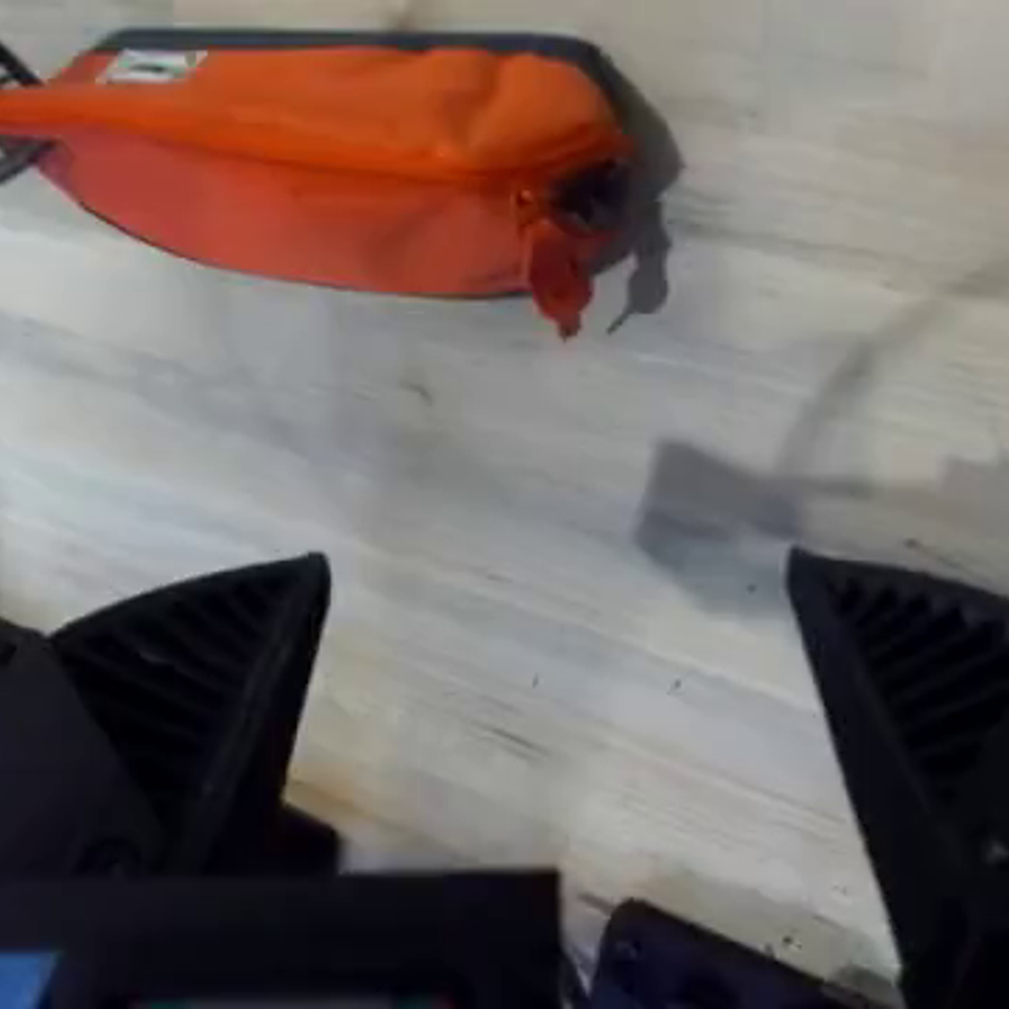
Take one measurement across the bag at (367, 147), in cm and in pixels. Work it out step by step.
Real span: about 18.3 cm
Edges: (48, 84), (625, 198)
Apparent span = sqrt((625 - 48)^2 + (198 - 84)^2) = 588 px
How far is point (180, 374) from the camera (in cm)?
43.3
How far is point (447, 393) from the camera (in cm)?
38.5
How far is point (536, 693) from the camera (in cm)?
39.2
